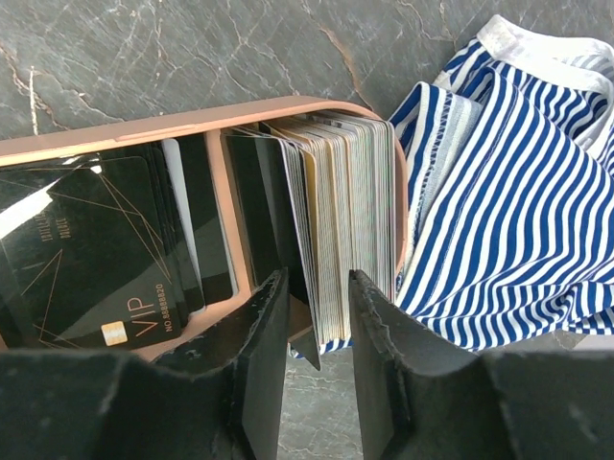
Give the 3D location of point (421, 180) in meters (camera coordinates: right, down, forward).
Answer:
(0.057, -0.024, 0.203)

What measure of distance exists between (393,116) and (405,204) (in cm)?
5.3

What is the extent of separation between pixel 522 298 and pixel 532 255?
48 millimetres

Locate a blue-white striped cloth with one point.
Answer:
(532, 211)

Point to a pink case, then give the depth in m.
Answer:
(110, 134), 0.139 m

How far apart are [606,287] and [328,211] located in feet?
0.785

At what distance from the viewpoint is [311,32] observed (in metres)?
0.183

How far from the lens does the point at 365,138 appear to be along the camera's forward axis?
5.62 inches

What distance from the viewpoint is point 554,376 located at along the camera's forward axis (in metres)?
0.031

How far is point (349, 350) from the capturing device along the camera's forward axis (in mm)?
261

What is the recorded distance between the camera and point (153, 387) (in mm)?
42

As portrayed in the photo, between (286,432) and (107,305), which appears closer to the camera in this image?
(107,305)

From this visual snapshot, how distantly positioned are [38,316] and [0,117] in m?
0.077

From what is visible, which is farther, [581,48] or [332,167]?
[581,48]

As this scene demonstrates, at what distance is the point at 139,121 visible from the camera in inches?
6.47

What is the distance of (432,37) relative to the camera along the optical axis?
20.5cm

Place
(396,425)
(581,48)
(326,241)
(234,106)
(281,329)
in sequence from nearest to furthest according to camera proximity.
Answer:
(396,425) < (281,329) < (326,241) < (234,106) < (581,48)

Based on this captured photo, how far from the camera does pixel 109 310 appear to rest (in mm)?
177

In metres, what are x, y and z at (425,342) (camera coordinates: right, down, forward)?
(0.024, 0.022, 0.081)
